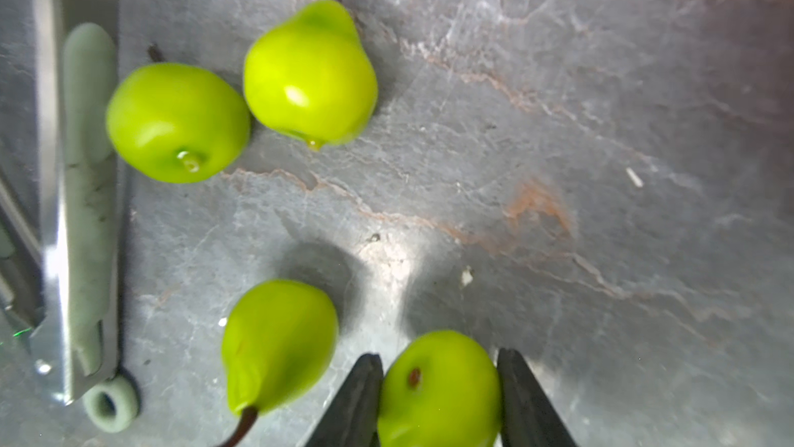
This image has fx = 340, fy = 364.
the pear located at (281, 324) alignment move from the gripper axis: left: 4.3cm and up: 1.3cm
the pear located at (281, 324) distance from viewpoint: 9.2cm
